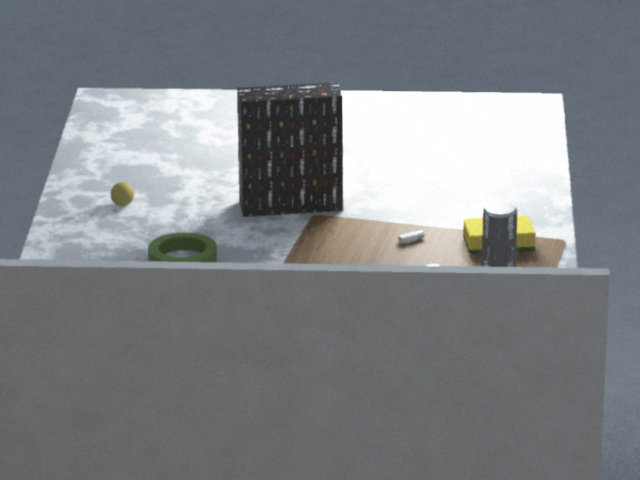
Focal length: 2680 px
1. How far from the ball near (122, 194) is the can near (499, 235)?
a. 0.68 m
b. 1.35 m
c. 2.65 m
a.
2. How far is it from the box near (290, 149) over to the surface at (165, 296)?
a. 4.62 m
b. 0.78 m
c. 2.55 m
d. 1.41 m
b.
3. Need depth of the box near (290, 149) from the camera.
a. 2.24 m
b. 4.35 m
b.
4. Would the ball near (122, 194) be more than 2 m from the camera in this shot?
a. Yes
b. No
a.
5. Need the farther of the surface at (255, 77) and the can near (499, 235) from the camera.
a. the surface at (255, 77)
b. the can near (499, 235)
a.
